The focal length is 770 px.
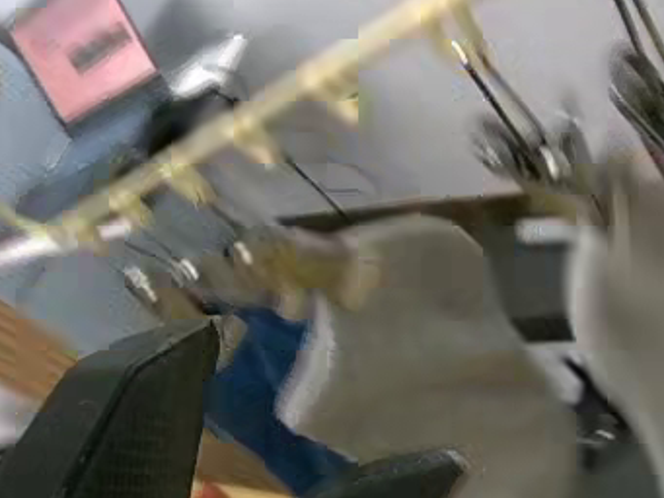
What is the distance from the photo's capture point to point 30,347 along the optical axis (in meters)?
0.550

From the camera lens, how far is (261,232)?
0.788ft

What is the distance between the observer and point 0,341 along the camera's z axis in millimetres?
539

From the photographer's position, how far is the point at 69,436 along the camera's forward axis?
7.2 centimetres

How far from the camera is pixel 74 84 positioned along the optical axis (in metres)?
1.478

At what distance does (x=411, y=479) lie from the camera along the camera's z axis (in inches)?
7.84

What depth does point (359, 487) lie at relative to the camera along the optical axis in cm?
20.2
